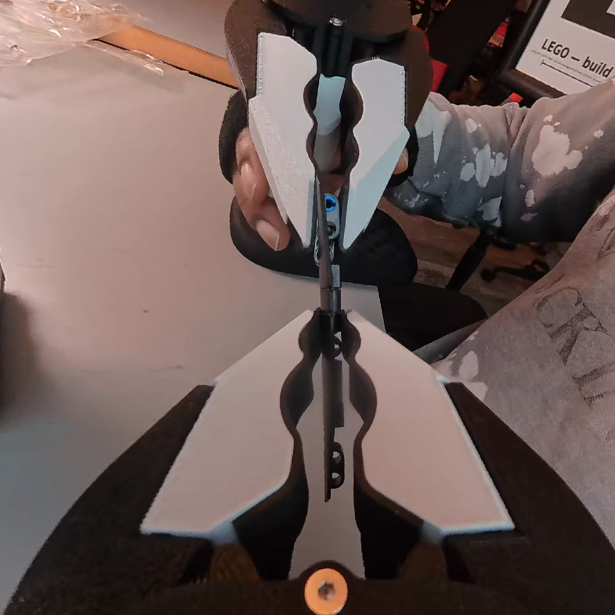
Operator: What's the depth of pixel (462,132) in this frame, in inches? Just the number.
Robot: 13.5
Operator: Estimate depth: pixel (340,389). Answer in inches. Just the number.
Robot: 5.2
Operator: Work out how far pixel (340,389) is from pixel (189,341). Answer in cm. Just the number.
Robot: 14.9
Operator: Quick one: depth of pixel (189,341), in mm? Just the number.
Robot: 253
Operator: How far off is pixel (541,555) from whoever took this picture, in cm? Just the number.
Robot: 5.2
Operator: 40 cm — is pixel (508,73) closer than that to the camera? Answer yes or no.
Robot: no
